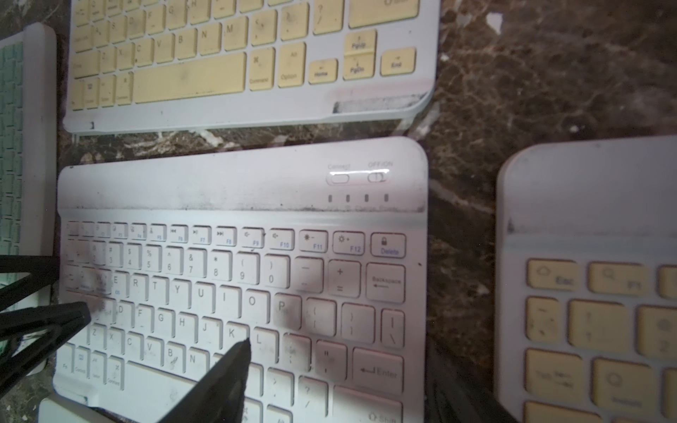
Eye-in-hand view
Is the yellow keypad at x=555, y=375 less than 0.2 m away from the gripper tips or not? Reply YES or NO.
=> YES
